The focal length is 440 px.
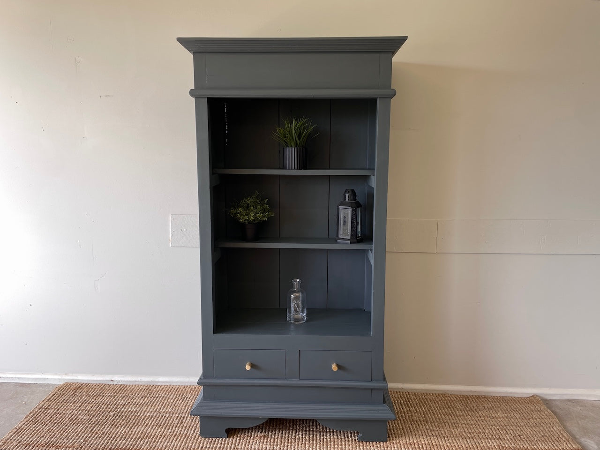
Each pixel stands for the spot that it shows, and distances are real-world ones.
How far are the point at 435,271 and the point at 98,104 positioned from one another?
198cm

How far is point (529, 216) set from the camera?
7.45 ft

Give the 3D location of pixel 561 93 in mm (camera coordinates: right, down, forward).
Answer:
(1305, -656, 2178)

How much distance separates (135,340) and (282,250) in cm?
99

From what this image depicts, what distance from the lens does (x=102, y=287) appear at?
242 centimetres

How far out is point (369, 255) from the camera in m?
2.12

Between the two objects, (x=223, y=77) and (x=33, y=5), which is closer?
(x=223, y=77)

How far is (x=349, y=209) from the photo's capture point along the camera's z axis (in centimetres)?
205

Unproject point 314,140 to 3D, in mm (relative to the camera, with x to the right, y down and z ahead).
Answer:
(75, -425, 2205)

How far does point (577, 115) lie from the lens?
86.4 inches

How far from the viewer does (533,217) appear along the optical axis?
7.45 feet

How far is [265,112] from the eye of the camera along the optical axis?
86.7 inches

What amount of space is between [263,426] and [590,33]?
98.2 inches

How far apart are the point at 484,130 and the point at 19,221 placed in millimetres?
2520

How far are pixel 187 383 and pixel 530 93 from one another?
2.39m

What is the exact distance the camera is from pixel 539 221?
2.27 metres

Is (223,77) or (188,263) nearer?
(223,77)

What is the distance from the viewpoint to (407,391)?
2.42 metres

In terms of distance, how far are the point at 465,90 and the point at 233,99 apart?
1163mm

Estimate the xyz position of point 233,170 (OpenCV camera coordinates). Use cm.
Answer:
(-31, -25, 200)
